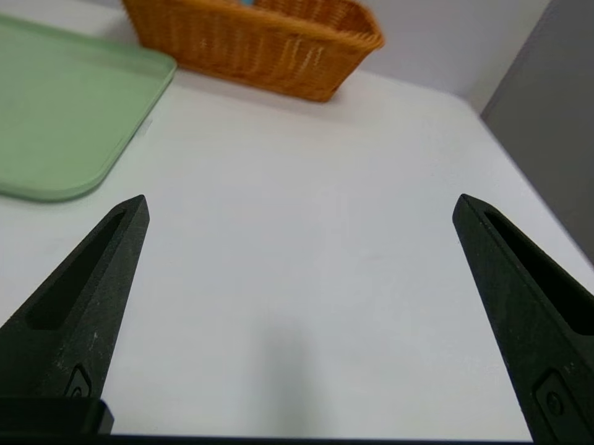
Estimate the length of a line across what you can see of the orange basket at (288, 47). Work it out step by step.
Physical size ≈ 22.8 cm
Opposite edges: (159, 50), (371, 50)
Size in pixels = 371 - 159 = 212 px
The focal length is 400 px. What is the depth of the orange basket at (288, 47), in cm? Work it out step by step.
Distance = focal length · physical size / size in pixels = 400 · 22.8 / 212 = 43.0 cm
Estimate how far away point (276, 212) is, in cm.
29.7
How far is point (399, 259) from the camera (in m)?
0.29
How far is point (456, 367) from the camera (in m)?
0.23
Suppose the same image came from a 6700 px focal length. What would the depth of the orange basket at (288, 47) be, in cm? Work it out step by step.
Distance = focal length · physical size / size in pixels = 6700 · 22.8 / 212 = 720.6 cm
